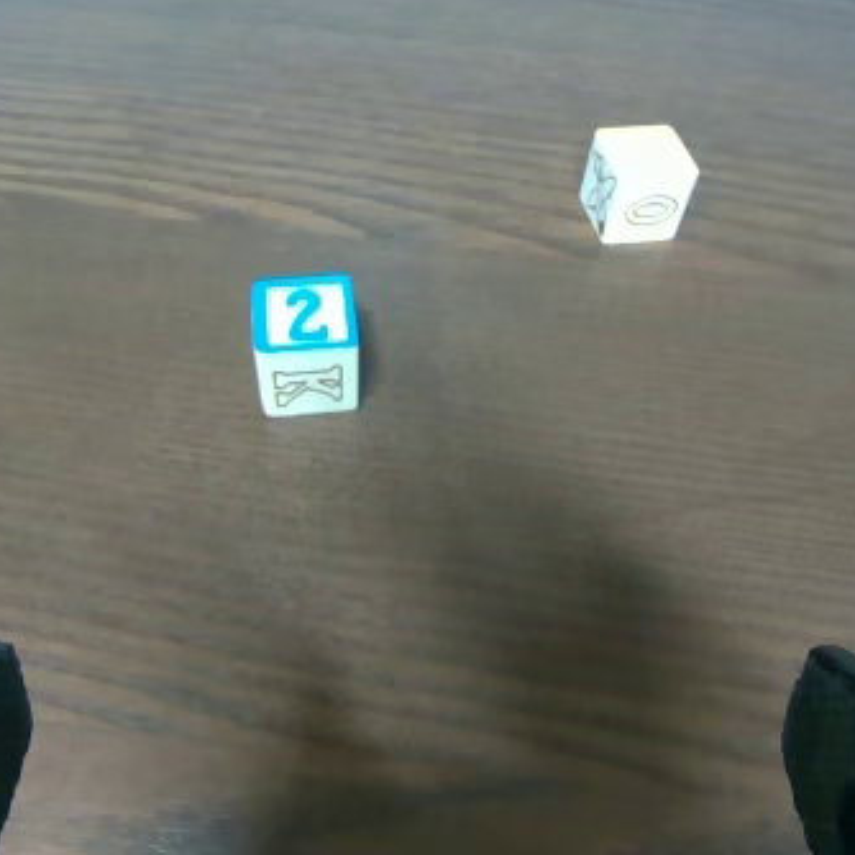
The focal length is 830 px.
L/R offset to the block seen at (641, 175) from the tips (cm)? 8.4 centimetres to the right
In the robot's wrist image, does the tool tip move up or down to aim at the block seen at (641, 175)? up
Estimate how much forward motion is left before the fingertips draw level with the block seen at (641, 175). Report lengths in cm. 22.4 centimetres
